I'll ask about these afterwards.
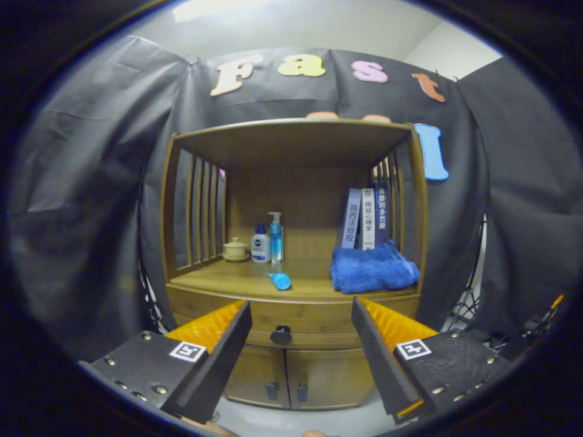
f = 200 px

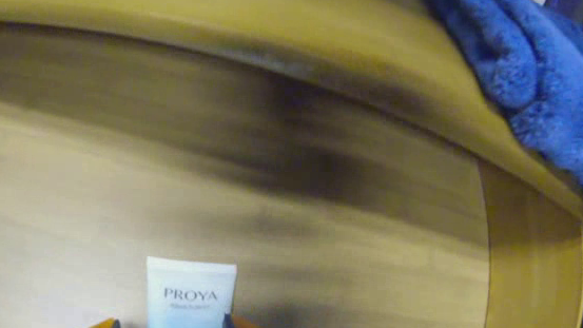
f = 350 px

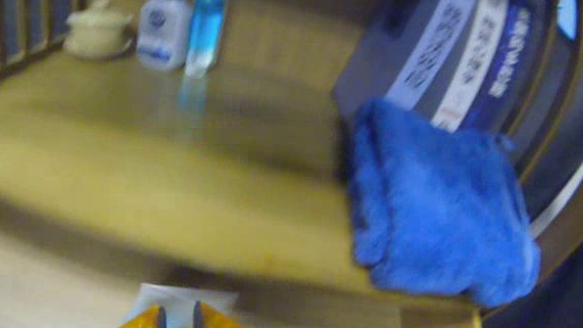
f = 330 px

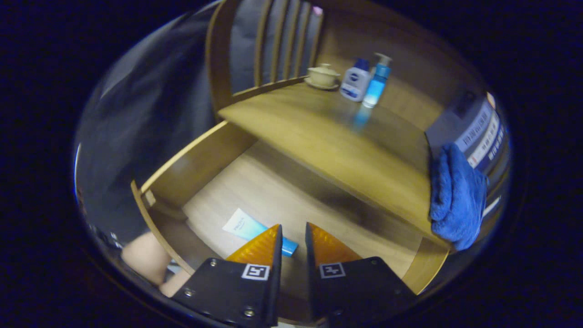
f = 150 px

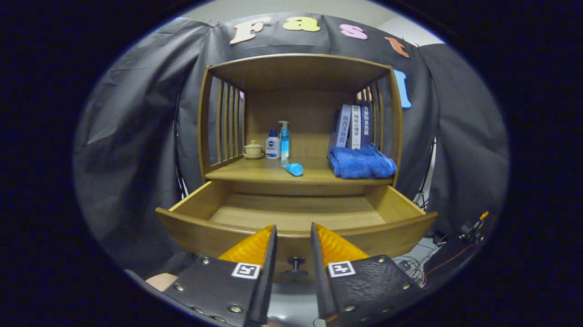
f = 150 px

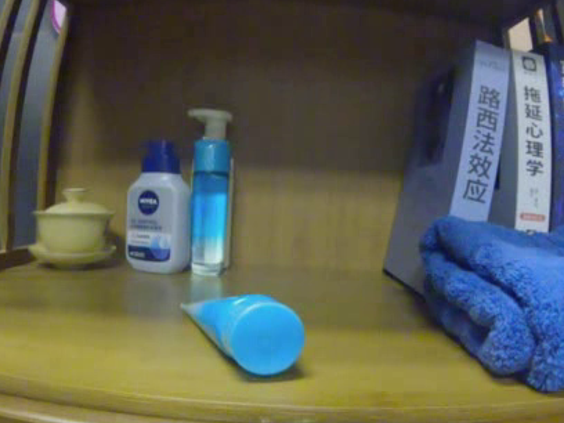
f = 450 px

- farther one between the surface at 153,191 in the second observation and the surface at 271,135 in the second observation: The surface at 271,135 in the second observation.
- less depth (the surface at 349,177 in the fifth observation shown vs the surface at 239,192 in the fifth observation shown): The surface at 349,177 in the fifth observation shown.
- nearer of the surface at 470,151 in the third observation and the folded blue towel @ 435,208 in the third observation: The folded blue towel @ 435,208 in the third observation.
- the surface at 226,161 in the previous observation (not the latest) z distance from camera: 52 centimeters.
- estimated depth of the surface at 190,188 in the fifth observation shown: 73 centimeters.
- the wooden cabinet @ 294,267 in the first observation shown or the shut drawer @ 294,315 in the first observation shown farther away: The wooden cabinet.
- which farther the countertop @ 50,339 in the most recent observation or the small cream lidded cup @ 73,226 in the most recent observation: The small cream lidded cup.
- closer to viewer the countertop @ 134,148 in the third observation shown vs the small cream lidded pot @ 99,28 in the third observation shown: The countertop.
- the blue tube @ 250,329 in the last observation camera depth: 17 centimeters.
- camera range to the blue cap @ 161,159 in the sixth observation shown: 42 centimeters.
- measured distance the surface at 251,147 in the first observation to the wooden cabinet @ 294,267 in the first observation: 41 centimeters.
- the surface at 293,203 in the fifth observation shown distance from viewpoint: 47 centimeters.
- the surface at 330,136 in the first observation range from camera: 43 centimeters.
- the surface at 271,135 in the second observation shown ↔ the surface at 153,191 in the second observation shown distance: 10 centimeters.
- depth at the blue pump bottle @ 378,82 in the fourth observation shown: 25 centimeters.
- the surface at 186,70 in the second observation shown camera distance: 26 centimeters.
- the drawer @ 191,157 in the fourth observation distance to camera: 21 centimeters.
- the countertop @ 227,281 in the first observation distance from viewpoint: 43 centimeters.
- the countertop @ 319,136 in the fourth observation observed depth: 21 centimeters.
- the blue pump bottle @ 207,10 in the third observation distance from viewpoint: 35 centimeters.
